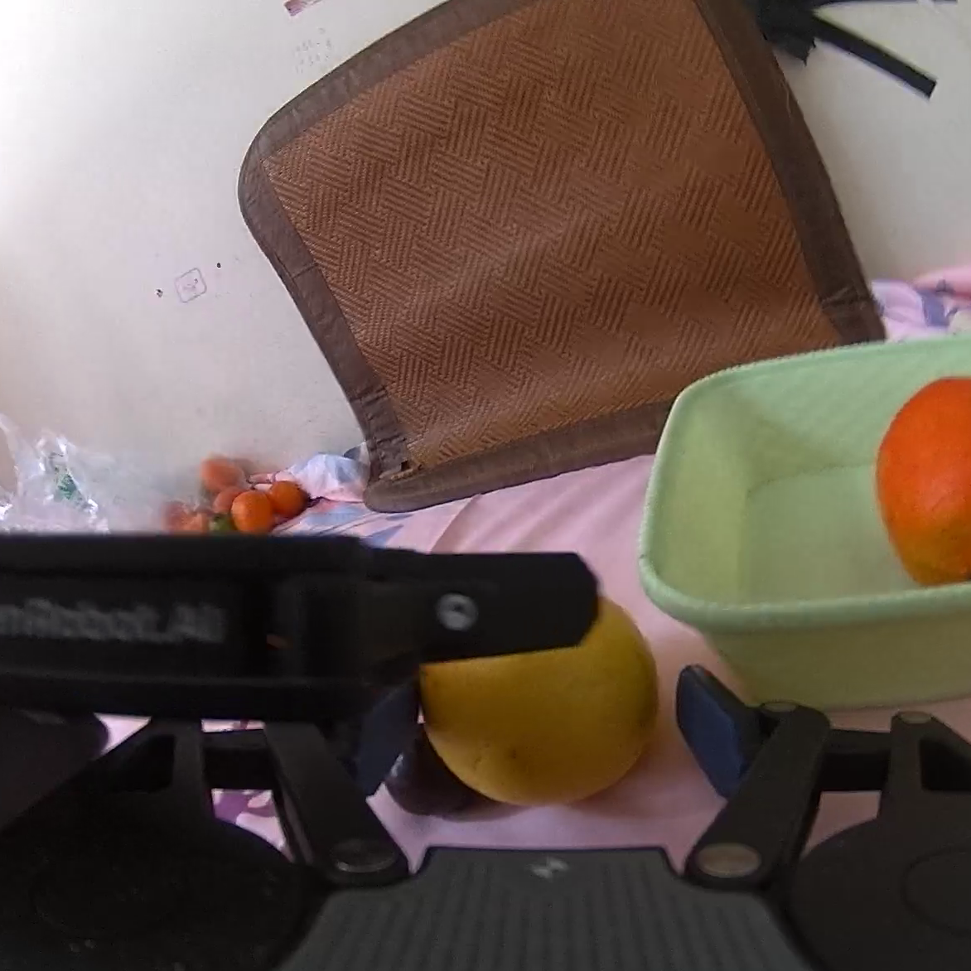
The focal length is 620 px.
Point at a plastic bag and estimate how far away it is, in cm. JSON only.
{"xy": [68, 488], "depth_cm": 45.1}
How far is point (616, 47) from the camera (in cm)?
29.0
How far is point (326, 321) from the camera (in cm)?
43.1
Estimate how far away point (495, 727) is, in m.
0.128
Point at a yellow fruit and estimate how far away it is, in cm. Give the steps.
Location: (542, 727)
Endpoints: (441, 757), (654, 674)
Size in pixels = √((654 - 441)² + (757 - 674)²) = 229 px
True size ≈ 5.2 cm
Distance from the camera = focal length × true size / size in pixels = 620 × 5.2 / 229 = 14.1 cm
